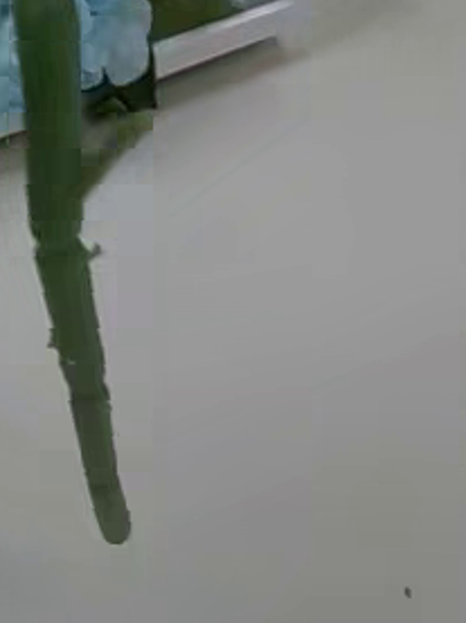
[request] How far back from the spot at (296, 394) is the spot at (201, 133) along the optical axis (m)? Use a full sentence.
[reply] The spot at (201, 133) sits deeper in the scene than the spot at (296, 394), by 0.161 m.
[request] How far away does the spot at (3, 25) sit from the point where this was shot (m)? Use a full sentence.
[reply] The range from the camera to the spot at (3, 25) is 0.520 m.
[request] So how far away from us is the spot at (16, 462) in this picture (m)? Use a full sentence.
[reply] The estimated depth of the spot at (16, 462) from the camera is 0.427 m.
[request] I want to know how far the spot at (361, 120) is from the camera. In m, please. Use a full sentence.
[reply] The depth of the spot at (361, 120) is 0.580 m.
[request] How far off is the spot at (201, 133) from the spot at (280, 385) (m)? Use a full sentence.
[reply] The segment joining the spot at (280, 385) and the spot at (201, 133) has a length of 0.226 m.
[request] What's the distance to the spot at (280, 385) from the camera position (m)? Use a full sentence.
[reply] The camera is separated from the spot at (280, 385) by 0.437 m.
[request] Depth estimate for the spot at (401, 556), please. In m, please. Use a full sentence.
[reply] Along the camera's viewing axis, the spot at (401, 556) is 0.367 m out.
